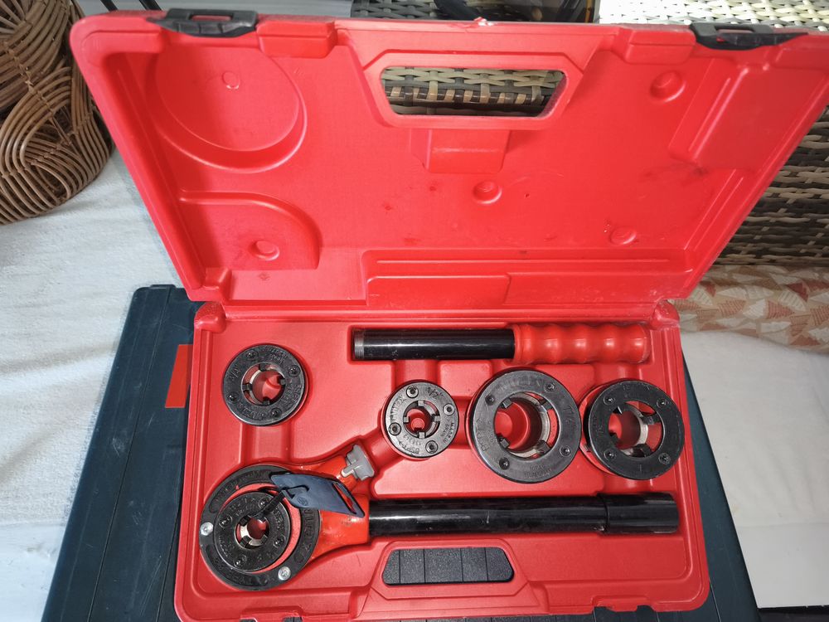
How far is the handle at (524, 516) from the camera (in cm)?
40.2
